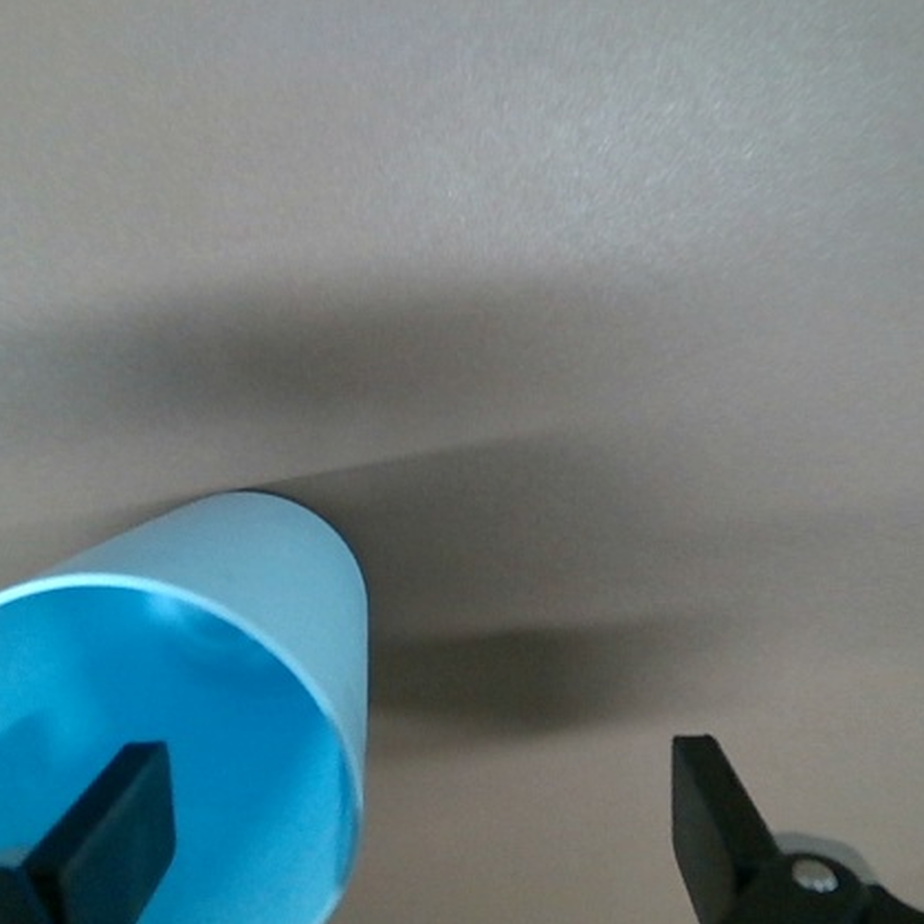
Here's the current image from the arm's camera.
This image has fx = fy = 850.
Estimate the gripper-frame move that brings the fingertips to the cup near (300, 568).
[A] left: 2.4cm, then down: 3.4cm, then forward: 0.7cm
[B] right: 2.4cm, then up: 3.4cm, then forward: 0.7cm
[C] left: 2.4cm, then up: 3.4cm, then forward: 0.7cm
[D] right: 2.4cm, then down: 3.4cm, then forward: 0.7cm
[C] left: 2.4cm, then up: 3.4cm, then forward: 0.7cm
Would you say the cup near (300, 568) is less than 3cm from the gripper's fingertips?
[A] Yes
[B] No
[B] No
